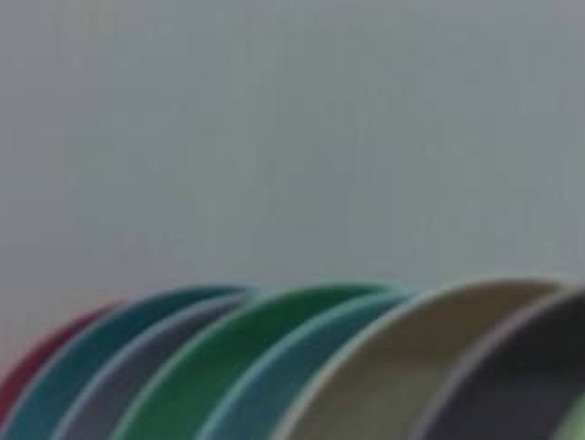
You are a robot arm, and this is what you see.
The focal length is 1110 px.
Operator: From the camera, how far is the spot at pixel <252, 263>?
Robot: 0.470m.
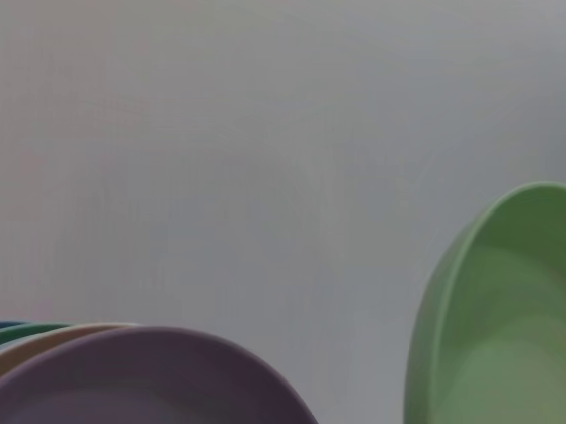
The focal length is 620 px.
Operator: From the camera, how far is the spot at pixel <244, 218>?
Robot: 0.531m.
